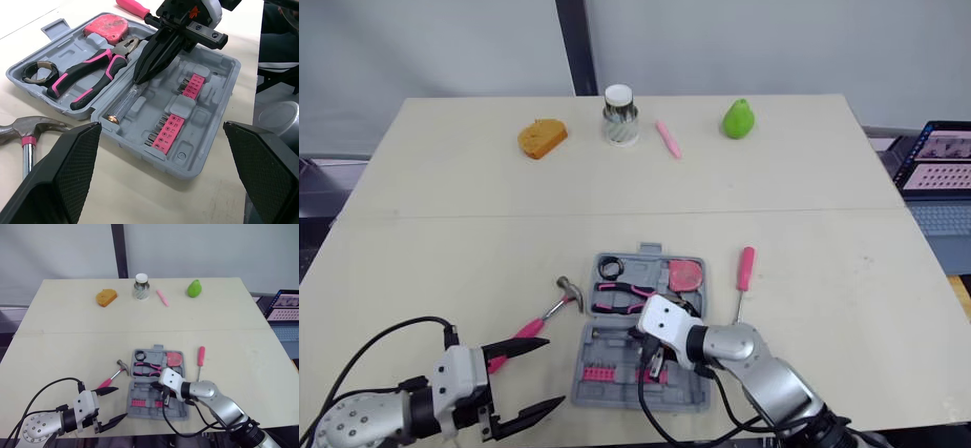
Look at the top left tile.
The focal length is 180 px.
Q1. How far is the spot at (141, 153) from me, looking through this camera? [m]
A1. 0.16m.

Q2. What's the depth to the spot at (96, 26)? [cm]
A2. 28cm.

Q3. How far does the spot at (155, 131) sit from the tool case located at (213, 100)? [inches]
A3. 3in.

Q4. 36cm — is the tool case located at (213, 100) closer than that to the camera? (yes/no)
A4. Yes.

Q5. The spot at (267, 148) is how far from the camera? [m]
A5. 0.07m.

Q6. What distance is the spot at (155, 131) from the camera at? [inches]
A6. 7in.

